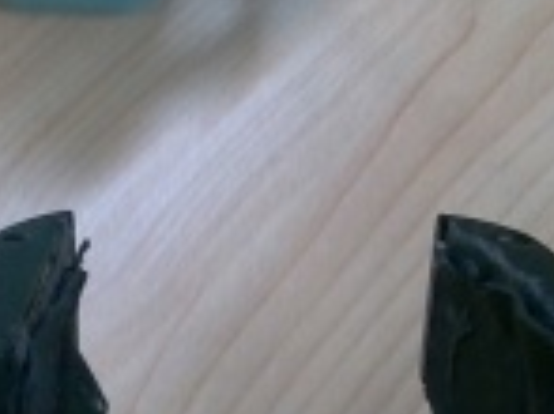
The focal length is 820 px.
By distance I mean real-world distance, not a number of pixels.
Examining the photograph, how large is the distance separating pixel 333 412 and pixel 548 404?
0.11 meters

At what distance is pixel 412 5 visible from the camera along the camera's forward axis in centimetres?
23.7

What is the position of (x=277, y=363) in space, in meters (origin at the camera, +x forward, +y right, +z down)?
(0.185, 0.000, 0.036)

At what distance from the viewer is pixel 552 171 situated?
0.23m

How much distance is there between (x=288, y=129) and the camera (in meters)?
0.21

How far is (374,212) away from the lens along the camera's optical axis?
20.8 centimetres

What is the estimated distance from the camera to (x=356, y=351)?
0.19 meters

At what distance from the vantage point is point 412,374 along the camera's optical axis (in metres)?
0.20

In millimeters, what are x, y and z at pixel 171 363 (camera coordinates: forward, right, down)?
(178, -24, 35)

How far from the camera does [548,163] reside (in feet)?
0.76

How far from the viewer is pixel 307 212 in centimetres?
20.3

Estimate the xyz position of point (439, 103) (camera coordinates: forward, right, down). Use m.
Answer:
(0.227, 0.042, -0.027)

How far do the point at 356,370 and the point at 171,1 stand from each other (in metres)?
0.10

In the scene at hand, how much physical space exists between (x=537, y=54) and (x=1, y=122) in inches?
5.88

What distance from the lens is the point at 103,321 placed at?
6.96 inches

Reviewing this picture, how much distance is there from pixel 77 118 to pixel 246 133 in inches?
1.65

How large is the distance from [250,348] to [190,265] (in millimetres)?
23
